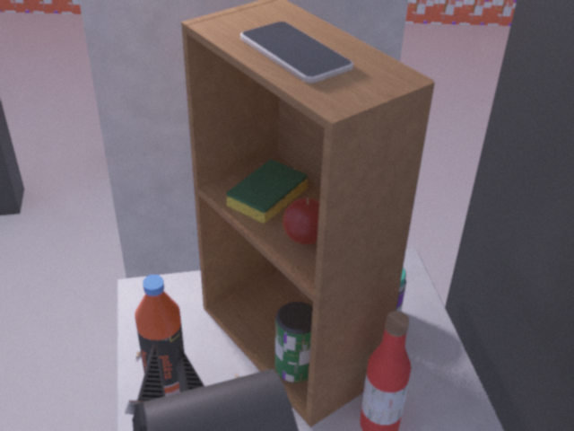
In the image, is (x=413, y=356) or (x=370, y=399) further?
(x=413, y=356)

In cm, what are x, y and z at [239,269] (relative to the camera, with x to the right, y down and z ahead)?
(-8.4, 9.5, 123.7)

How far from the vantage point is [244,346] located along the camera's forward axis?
1.17 m

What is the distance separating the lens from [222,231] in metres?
1.16

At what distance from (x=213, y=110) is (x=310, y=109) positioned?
0.29 m

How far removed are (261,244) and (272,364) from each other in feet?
0.86

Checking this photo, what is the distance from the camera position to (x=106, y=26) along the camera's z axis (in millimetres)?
1254

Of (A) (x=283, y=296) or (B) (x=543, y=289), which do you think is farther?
(A) (x=283, y=296)

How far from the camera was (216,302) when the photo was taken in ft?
4.08

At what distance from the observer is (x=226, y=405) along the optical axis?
0.56 m

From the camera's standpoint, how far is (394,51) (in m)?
1.39

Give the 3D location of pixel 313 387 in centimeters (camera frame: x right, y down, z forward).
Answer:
(3.8, 24.4, 100.5)

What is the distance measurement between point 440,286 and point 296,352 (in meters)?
1.34

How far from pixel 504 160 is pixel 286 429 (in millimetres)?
784

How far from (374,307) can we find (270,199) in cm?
21.2

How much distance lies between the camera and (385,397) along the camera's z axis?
98.6 centimetres

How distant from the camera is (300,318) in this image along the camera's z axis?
1.06 metres

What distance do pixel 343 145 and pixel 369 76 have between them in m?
0.10

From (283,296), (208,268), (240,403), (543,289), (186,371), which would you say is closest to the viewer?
(240,403)

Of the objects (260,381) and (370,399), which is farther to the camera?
(370,399)

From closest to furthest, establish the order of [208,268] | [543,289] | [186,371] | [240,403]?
[240,403], [186,371], [543,289], [208,268]

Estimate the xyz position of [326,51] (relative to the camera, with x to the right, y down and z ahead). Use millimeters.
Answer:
(46, -194, 839)

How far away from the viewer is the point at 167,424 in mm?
547
